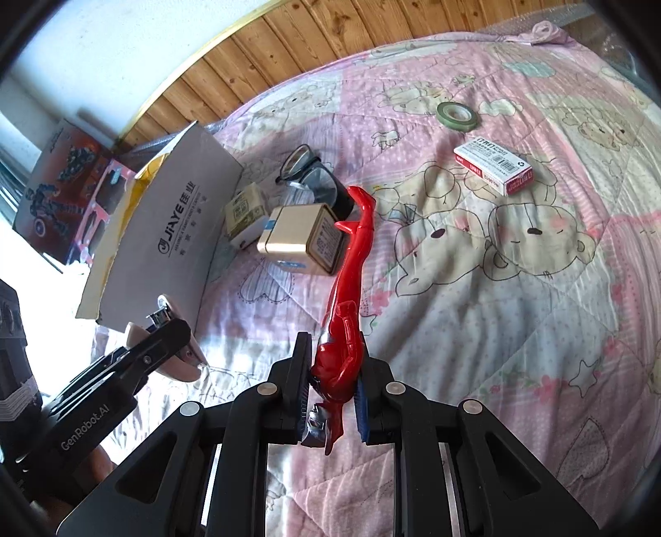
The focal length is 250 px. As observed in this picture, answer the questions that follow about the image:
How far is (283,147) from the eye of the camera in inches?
13.99

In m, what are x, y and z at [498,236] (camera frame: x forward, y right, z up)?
(0.159, 0.129, 0.028)

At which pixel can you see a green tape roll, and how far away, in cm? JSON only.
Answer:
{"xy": [457, 116], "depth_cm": 22.0}

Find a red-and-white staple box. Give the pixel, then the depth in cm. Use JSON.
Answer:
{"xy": [494, 163], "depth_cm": 16.3}

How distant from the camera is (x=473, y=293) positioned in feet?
0.505

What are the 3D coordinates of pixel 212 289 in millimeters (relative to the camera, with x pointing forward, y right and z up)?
(286, -139, -19)

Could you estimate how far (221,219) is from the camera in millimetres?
334

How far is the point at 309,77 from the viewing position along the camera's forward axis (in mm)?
452

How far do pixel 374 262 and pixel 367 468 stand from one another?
15.6 cm

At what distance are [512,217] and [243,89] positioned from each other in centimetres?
65.6

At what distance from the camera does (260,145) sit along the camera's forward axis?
1.317 ft

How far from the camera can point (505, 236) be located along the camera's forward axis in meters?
0.157

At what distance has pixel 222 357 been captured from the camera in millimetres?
232

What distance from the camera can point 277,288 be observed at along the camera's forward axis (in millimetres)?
238

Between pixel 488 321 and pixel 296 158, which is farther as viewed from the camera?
pixel 296 158

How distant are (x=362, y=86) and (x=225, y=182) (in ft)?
0.931

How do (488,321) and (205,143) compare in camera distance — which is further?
(205,143)

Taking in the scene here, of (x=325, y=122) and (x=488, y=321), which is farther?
(x=325, y=122)

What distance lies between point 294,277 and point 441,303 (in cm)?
13.1
